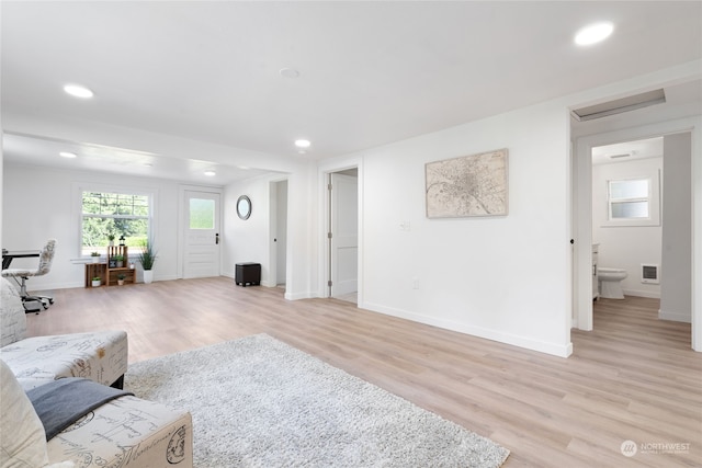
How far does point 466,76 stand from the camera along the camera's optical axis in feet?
7.91

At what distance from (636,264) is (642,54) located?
188 inches

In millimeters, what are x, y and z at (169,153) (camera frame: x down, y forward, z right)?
(-984, 3920, -2231)

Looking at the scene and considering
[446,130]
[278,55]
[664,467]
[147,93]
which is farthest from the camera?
[446,130]

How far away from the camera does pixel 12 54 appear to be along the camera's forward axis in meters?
2.12

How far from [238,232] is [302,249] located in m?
2.79

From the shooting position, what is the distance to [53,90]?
2656 mm

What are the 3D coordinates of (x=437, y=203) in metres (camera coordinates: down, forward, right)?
(-0.35, 3.67, 0.99)

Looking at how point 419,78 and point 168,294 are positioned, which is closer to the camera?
point 419,78

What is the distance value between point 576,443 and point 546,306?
1433 mm

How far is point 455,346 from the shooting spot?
119 inches

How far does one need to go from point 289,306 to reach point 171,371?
7.51 feet

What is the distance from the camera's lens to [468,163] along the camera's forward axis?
339 centimetres

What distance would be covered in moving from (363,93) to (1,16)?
7.35 ft

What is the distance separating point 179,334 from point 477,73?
372cm

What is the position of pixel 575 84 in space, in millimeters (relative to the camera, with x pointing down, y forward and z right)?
(-1191, 2547, 1791)

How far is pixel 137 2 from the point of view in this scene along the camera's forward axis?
164 cm

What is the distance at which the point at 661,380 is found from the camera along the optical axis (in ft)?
7.57

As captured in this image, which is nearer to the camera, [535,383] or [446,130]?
[535,383]

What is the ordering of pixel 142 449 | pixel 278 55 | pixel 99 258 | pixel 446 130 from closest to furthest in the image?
pixel 142 449
pixel 278 55
pixel 446 130
pixel 99 258

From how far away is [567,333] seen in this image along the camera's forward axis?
9.12ft

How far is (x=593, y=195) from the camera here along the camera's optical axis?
19.7ft

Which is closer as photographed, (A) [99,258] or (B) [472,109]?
(B) [472,109]
